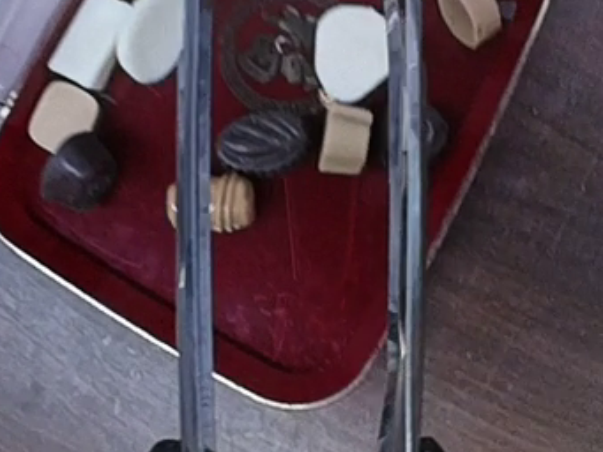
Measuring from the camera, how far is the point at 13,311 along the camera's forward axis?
234 millimetres

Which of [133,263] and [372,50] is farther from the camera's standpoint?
[133,263]

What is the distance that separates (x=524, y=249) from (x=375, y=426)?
0.089 m

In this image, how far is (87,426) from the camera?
0.763ft

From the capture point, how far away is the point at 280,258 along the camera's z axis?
8.87 inches

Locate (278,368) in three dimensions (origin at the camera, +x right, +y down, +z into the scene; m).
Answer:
(-0.009, 0.054, 0.226)

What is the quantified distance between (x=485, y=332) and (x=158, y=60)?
16.3 cm

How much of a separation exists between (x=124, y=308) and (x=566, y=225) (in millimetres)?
172

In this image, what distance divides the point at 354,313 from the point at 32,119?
14.7cm

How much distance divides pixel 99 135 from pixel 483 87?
0.151 metres

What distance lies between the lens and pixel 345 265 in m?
0.224

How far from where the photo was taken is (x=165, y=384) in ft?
0.757

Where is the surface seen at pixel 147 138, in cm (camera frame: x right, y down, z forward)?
(-6.0, -3.3, 22.7)

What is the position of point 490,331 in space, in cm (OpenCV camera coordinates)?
(7.3, 4.2, 22.3)

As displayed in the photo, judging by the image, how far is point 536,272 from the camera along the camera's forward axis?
22.2 cm

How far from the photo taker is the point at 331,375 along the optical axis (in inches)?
8.56

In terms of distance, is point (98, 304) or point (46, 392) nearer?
point (98, 304)

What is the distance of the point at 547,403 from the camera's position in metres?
0.222

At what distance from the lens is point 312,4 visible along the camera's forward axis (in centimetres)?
22.4

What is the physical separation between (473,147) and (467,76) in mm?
32
